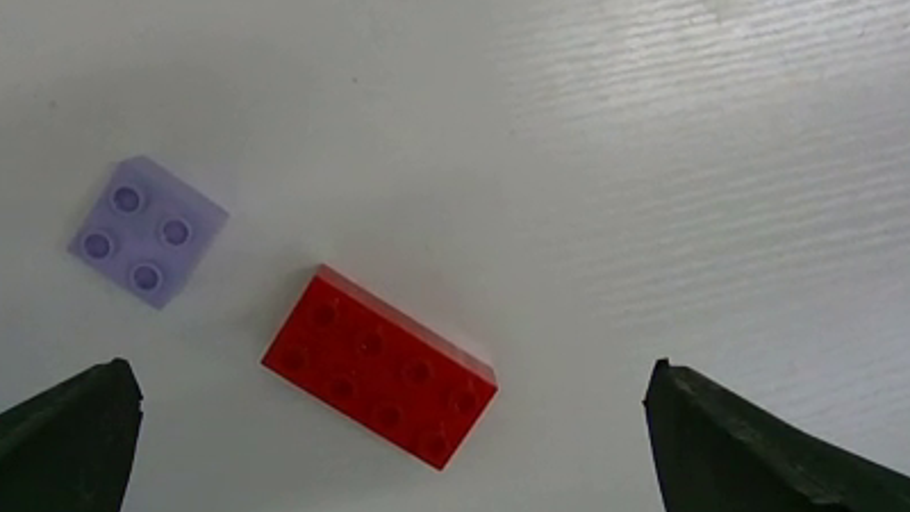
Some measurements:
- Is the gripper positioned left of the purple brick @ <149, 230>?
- no
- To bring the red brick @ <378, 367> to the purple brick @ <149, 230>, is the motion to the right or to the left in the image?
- left
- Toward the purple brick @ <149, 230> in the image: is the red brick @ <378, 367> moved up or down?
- up
